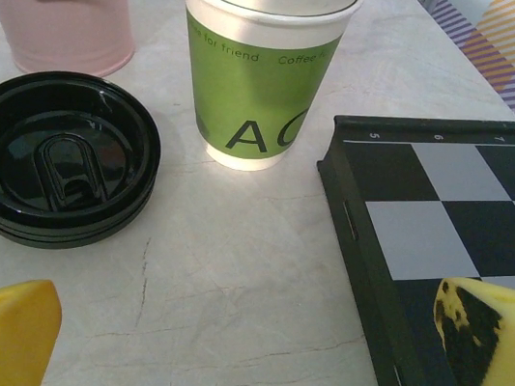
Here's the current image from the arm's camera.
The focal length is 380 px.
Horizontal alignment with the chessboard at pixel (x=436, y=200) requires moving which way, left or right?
Right.
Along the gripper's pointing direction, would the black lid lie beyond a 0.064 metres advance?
Yes.
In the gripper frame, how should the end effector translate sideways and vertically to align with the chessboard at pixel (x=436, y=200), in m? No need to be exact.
0.09 metres right, 0.03 metres down.
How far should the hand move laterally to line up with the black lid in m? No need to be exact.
0.10 metres left.
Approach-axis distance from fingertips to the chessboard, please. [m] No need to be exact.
0.09 metres.
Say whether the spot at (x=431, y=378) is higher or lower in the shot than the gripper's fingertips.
Lower.
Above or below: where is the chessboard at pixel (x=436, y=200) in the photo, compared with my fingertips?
Above.
